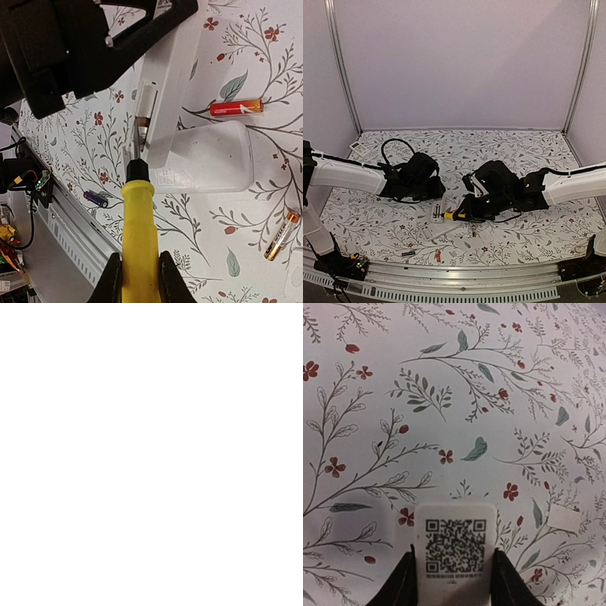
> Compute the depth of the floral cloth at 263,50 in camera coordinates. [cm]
~14.4 cm
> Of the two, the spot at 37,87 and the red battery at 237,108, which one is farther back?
the red battery at 237,108
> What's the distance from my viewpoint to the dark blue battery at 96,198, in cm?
~26.9 cm
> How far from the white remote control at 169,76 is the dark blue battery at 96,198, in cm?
~19.7 cm
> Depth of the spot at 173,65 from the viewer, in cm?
~12.4 cm
